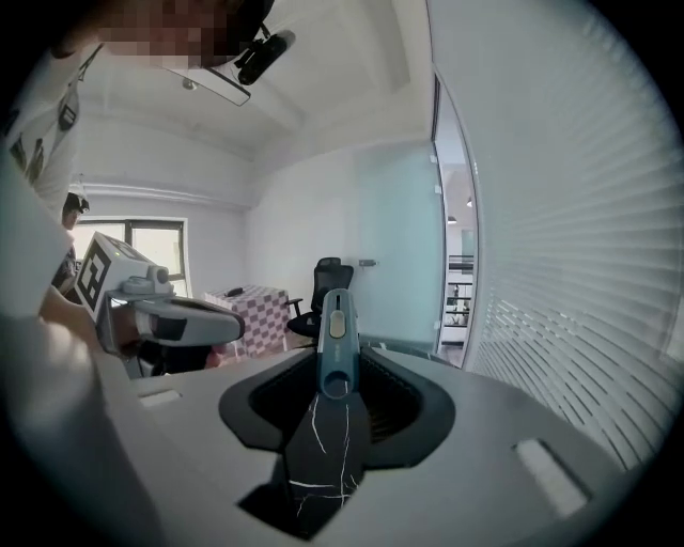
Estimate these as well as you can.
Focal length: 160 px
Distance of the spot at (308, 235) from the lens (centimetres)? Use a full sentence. The range from the camera to the spot at (308, 235) is 207.9 centimetres.
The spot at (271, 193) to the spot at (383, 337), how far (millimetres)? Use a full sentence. The Euclidean distance from the spot at (271, 193) to the spot at (383, 337) measures 2609 millimetres.
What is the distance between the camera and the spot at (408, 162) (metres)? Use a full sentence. The spot at (408, 162) lies at roughly 1.478 metres from the camera.
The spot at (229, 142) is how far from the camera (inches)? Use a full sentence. The spot at (229, 142) has a depth from the camera of 81.3 inches.
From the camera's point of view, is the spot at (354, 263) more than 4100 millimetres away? No.
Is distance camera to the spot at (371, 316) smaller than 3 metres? Yes.
